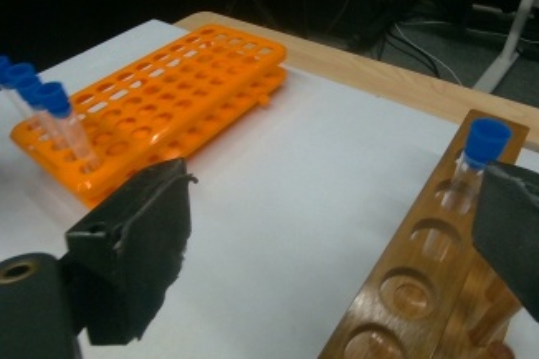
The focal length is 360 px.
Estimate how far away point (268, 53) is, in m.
0.374
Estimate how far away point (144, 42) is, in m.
0.514
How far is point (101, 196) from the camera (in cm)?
27.4
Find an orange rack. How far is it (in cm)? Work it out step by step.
Location: (166, 103)
Edges: (47, 169), (280, 45)
Span in pixels = sqrt((280 - 47)^2 + (169 - 45)^2) = 264 px
Real span: about 24.1 cm
Depth = focal length * real span / span in pixels = 360 * 24.1 / 264 = 32.9 cm
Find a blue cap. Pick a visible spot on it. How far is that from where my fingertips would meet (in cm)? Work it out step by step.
Where the fingertips would meet: pixel (323, 180), depth: about 11.2 cm
Blue cap: pixel (490, 133), depth: about 15.3 cm
Forward = object depth - fingertip depth = 15.3 - 11.2 = 4.1 cm
Right of the fingertips: about 7.4 cm
Down from the fingertips: about -1.8 cm
Total distance = sqrt(forward^2 + right^2 + down^2) = sqrt(4.1^2 + 7.4^2 + (-1.8)^2) = 8.6 cm
